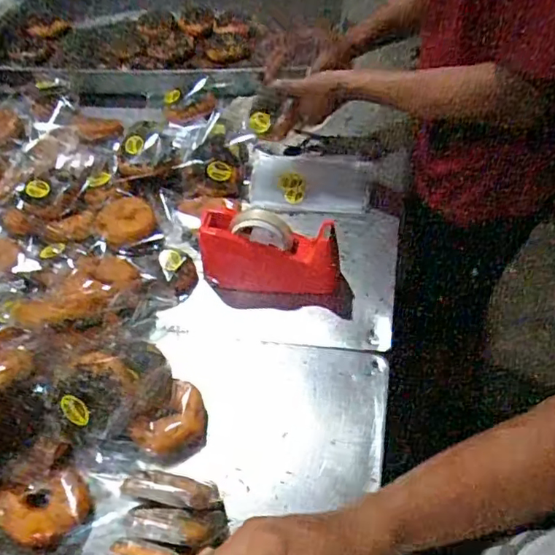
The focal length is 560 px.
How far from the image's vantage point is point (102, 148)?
1.017 meters

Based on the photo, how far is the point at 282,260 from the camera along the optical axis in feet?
2.604

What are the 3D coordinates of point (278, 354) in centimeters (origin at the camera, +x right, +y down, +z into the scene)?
(0.2, 10.9, 77.6)

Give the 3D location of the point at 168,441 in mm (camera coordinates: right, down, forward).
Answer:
(-134, 201, 665)

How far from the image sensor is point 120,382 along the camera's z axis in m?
0.651

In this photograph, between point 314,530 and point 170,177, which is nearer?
point 314,530

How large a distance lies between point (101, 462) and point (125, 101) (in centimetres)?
81.6

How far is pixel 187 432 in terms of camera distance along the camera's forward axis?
2.204 feet

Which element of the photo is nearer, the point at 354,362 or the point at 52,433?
the point at 52,433

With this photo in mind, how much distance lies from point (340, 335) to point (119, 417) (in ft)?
1.051

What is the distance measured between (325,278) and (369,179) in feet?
0.784

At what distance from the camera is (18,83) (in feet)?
3.965

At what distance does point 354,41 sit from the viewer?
1.038 metres

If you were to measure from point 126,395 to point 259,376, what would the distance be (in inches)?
7.23

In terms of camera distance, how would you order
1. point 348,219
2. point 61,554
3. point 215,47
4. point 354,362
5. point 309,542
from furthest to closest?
point 215,47
point 348,219
point 354,362
point 61,554
point 309,542

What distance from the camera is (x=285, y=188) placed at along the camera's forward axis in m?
0.972

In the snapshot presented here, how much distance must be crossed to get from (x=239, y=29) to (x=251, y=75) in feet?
0.906

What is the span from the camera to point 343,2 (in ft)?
3.629

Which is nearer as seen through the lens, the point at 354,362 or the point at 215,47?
the point at 354,362

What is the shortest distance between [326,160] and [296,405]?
18.63 inches

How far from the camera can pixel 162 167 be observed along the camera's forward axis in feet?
3.083

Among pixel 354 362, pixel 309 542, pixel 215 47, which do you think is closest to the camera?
pixel 309 542

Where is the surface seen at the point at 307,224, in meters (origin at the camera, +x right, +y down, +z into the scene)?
(0.049, -0.086, 0.929)
